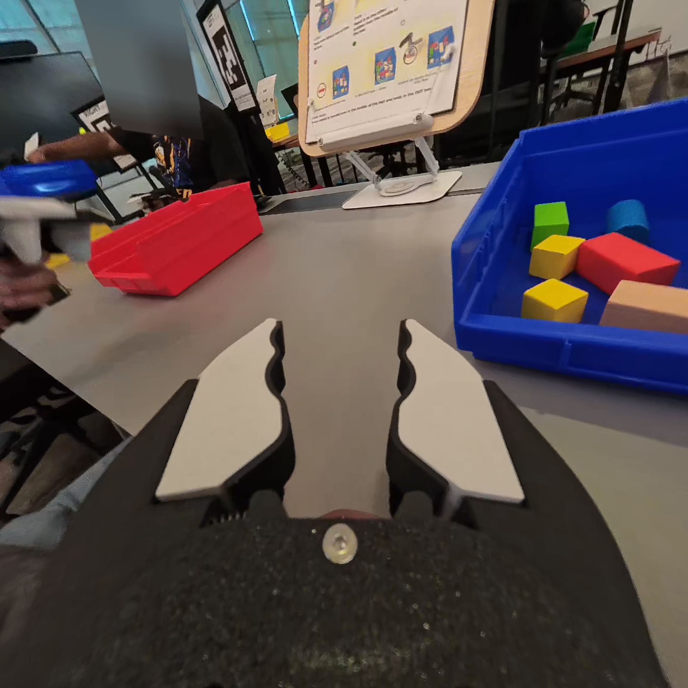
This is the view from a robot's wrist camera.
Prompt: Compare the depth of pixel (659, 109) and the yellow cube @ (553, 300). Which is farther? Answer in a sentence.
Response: Between pixel (659, 109) and the yellow cube @ (553, 300), the one lying at greater depth is pixel (659, 109).

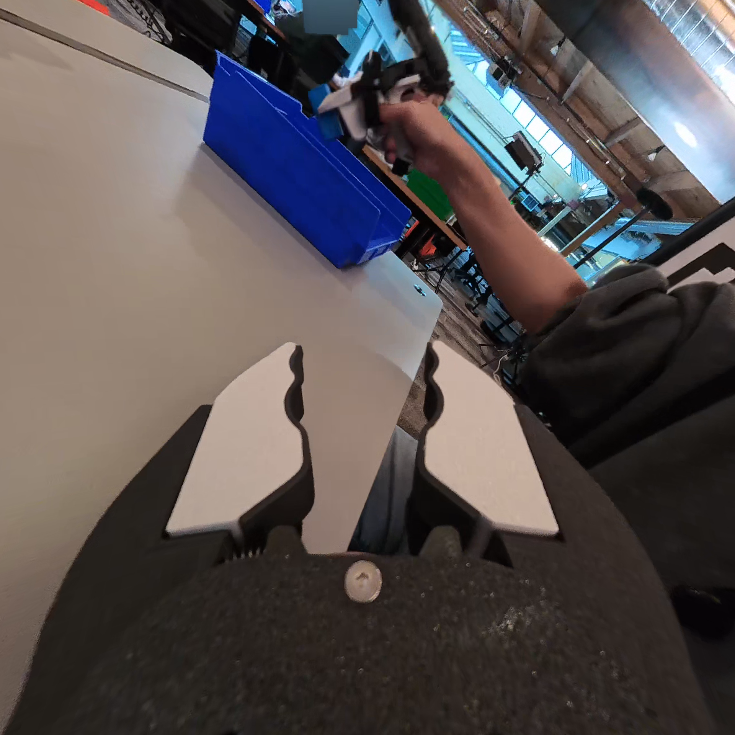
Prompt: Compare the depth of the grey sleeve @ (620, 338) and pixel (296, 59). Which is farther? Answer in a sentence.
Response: Between the grey sleeve @ (620, 338) and pixel (296, 59), the one lying at greater depth is pixel (296, 59).

